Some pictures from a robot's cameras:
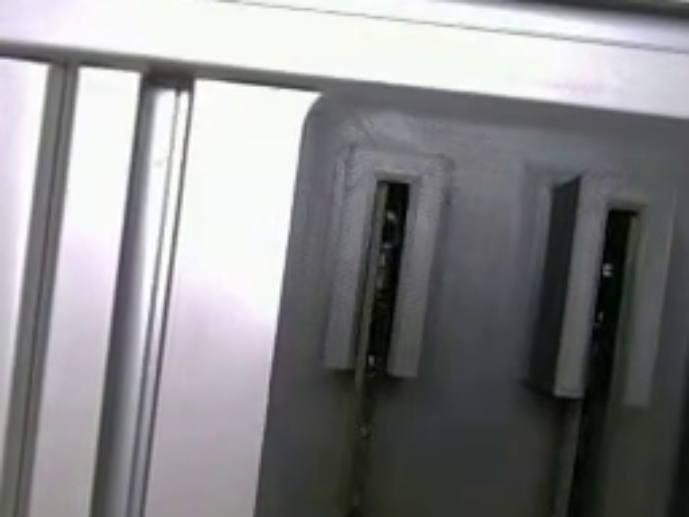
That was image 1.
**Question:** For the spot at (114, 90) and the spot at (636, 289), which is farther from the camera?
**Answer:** The spot at (114, 90)

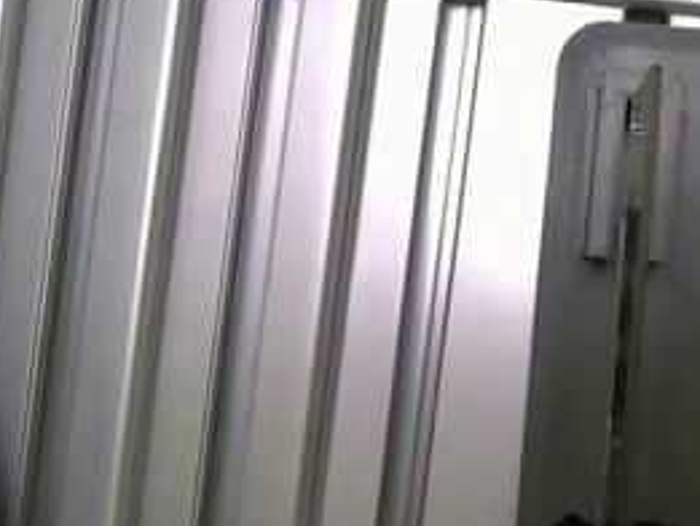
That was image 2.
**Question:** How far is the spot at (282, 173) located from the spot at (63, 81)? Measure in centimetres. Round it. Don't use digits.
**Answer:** Five centimetres

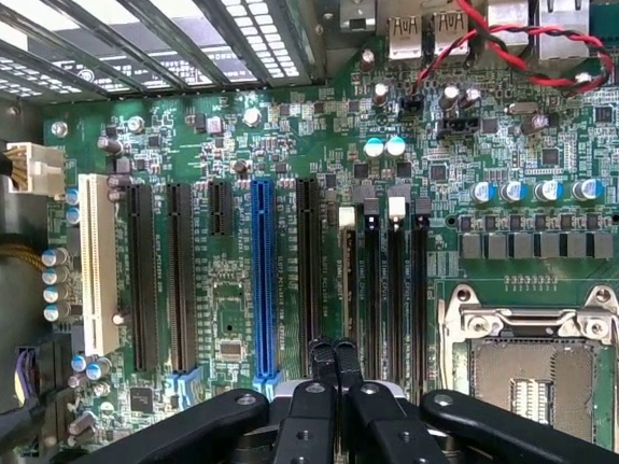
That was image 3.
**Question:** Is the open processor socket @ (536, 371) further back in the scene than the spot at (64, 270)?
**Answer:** Nope

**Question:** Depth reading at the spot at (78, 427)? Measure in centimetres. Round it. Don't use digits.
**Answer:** Twenty centimetres

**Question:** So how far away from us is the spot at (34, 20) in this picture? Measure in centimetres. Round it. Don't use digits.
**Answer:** Thirteen centimetres

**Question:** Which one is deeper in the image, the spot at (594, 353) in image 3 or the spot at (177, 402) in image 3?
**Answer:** The spot at (177, 402) in image 3

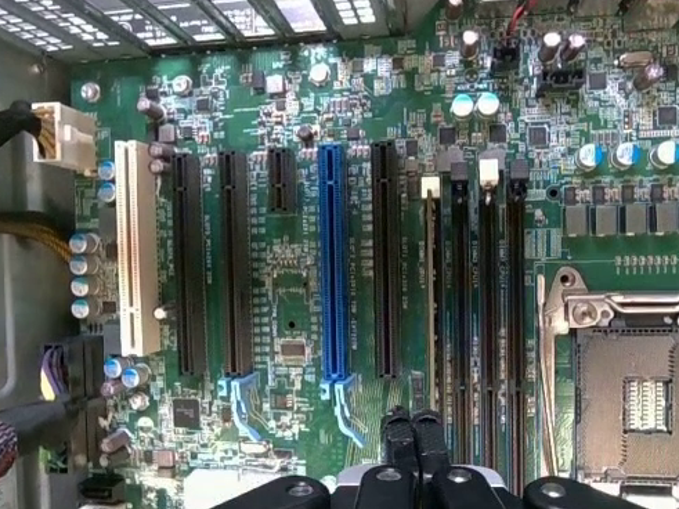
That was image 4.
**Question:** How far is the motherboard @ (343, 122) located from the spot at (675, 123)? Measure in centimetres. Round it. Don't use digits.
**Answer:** Twelve centimetres

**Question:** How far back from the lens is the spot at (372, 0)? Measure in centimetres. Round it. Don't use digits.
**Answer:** Nineteen centimetres

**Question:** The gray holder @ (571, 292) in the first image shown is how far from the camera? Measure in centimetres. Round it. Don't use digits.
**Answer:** Seventeen centimetres

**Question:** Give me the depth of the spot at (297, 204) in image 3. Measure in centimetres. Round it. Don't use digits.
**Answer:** Nineteen centimetres

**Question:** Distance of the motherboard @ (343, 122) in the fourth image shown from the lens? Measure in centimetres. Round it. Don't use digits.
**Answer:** Twenty-two centimetres

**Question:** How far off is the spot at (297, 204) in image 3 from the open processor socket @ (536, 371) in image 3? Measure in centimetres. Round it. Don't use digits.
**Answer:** Thirteen centimetres

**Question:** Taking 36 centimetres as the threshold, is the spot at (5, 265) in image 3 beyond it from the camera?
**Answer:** Nope

